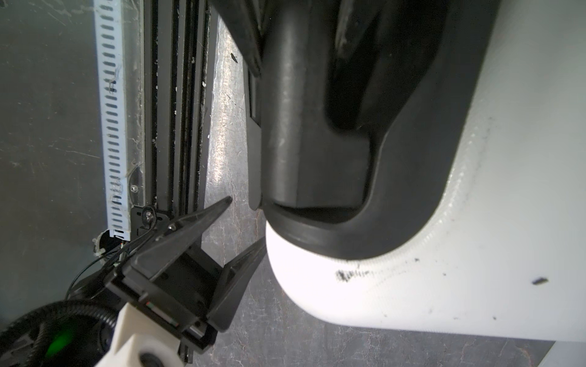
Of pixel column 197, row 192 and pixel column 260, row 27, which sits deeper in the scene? pixel column 197, row 192
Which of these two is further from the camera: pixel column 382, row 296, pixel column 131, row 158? pixel column 131, row 158
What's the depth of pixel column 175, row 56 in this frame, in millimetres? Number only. 313
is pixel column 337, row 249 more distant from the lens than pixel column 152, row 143 No
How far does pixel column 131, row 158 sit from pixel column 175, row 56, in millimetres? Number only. 174
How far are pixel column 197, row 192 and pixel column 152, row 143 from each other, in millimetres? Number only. 103
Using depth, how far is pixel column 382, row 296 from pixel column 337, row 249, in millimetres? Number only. 33
